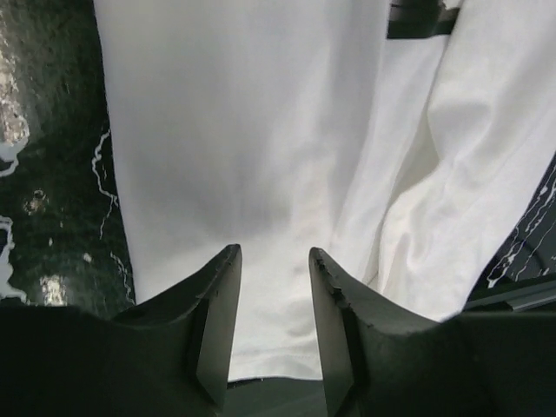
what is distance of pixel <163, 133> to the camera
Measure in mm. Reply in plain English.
In camera coordinates, pixel <163, 133> has a depth of 125mm.
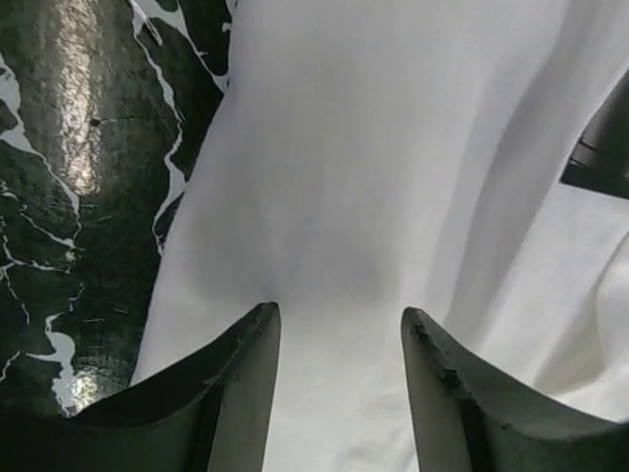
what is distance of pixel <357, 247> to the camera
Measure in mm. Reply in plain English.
In camera coordinates, pixel <357, 247> has a depth of 153mm.
